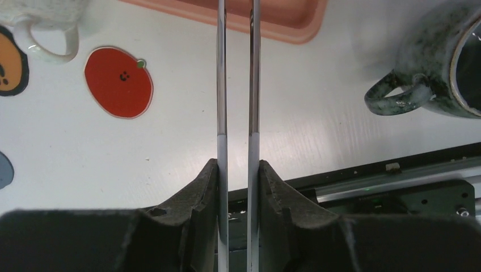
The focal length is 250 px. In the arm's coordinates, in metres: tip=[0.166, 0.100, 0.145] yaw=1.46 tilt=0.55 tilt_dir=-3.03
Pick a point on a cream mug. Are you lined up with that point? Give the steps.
Cream mug: at (25, 14)
Spot straight below the gripper: (256, 108)
Error right in the image ≈ -0.193 m
Error up in the image ≈ 0.092 m
Image right, in the arm's axes = (cos(yaw), sin(yaw)) = (cos(1.46), sin(1.46)) = (0.111, 0.994)
Image up, in the arm's axes = (-sin(yaw), cos(yaw)) = (-0.994, 0.111)
Move = error right × image right + error up × image up = -0.193 × (0.111, 0.994) + 0.092 × (-0.994, 0.111) = (-0.113, -0.182) m
Target = tip + move = (0.166, 0.100) + (-0.113, -0.182) = (0.053, -0.082) m
Distance to move = √((-0.113)² + (-0.182)²) = 0.214 m
Lined up (within 0.02 m)? 0.214 ≥ 0.02, so no
